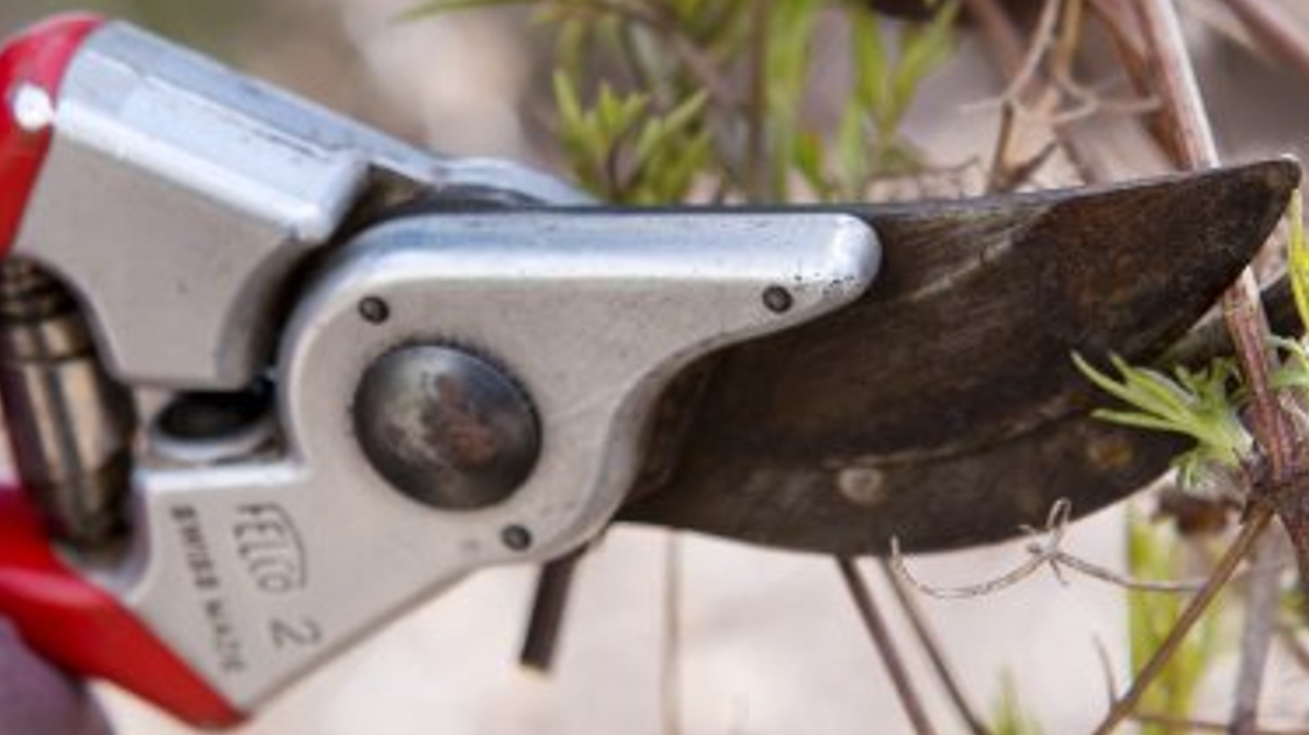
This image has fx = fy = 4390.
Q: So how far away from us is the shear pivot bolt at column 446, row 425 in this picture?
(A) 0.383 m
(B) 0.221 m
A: A
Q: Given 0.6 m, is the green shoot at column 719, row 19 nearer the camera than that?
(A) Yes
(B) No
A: A
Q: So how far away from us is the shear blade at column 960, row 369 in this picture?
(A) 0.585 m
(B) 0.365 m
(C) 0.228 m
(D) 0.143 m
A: B
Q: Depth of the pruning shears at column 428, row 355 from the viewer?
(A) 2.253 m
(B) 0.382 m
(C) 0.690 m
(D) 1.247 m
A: B
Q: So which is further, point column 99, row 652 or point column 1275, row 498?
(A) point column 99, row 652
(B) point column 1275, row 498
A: A
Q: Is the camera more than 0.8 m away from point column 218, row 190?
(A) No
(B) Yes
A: A
